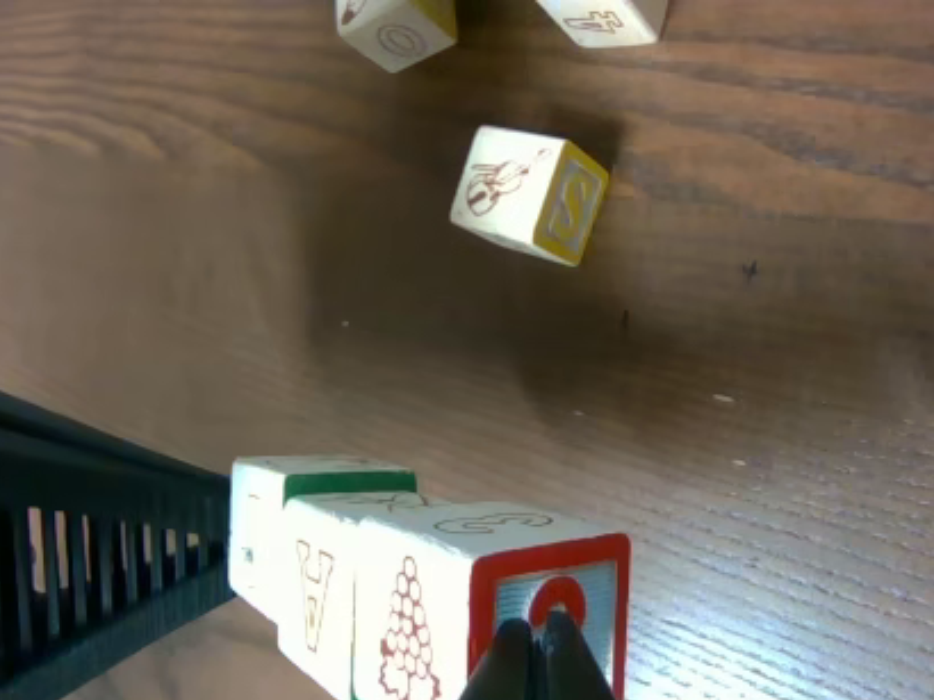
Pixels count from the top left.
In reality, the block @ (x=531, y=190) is 4.1 cm wide.
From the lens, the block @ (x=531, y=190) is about 20.2 cm away.
